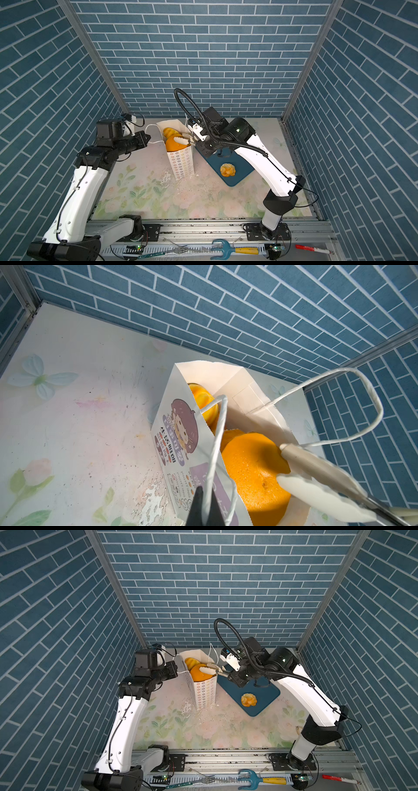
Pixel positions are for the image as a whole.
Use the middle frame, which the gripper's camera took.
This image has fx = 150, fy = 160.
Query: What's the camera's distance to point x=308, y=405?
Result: about 854mm
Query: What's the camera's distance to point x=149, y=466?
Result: about 373mm
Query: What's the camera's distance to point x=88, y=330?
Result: about 436mm
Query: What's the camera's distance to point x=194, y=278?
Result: about 395mm
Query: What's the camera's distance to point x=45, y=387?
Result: about 340mm
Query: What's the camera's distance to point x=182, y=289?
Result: about 417mm
